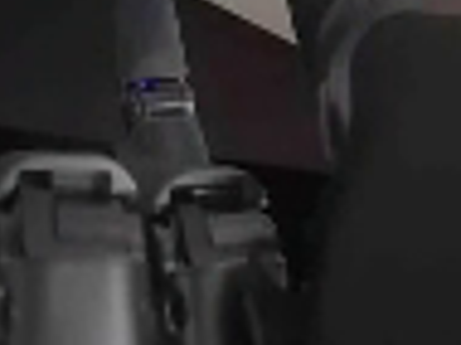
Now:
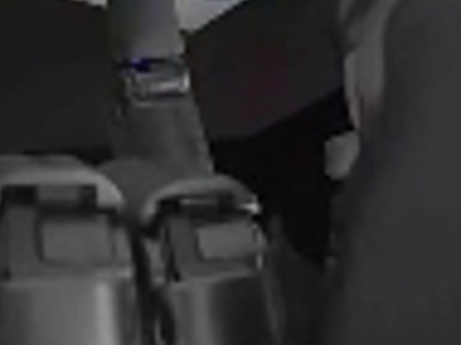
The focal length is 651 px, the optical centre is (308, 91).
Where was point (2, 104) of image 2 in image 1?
[261, 131]
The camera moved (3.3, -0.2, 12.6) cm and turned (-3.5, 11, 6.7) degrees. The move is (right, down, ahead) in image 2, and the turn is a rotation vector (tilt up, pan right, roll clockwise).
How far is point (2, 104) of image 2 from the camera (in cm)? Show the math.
Match in image 1: (261, 131)
Lens distortion: too large to triangulate
Depth by eye ≈ 28.4 cm
